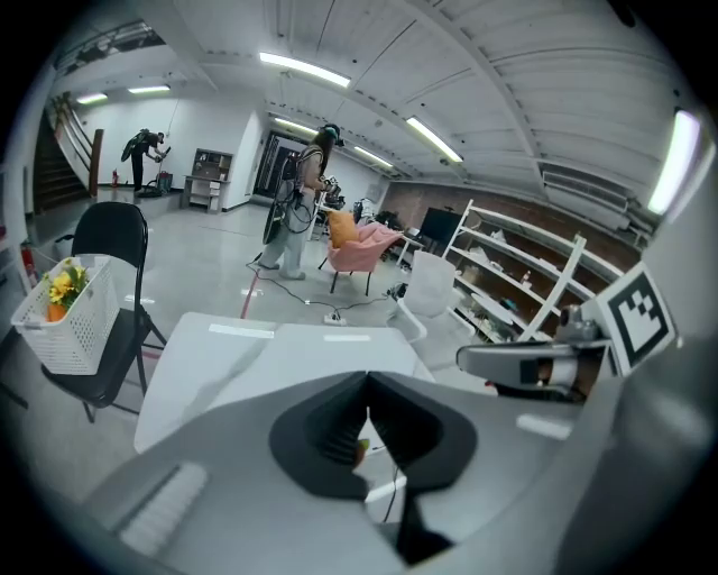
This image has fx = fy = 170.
line length the white marble-patterned table located at [281, 359] to the person located at [300, 207] ... 1.37 metres
distance from camera to the white marble-patterned table located at [281, 359] ... 0.50 metres
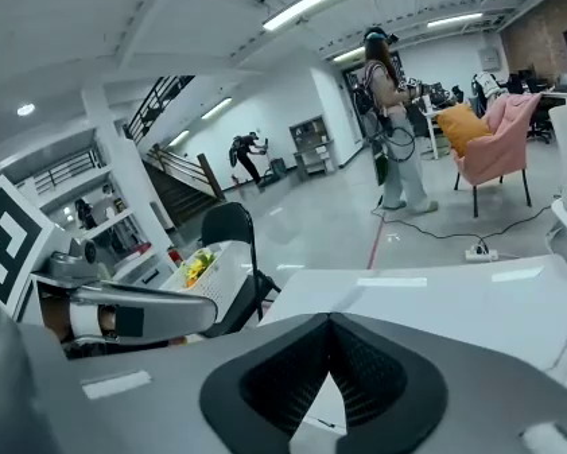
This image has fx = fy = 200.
line length the white marble-patterned table located at [465, 306] to pixel [403, 252] ... 0.94 metres
distance from camera to the pink chair located at [498, 138] ... 0.80 metres
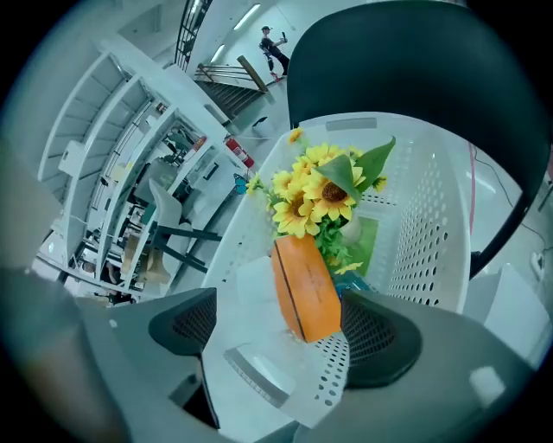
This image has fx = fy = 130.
line length the white flat packet located at [250, 291] to pixel [162, 278] ... 1.63 metres
distance from camera to pixel [261, 206] ... 0.21 metres
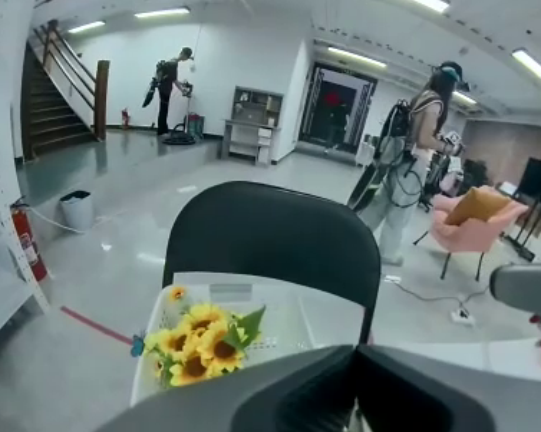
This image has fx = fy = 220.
line length pixel [540, 151] to the sunflowers located at [203, 346] ... 5.43 metres
distance from camera to pixel [492, 94] ... 2.74 metres
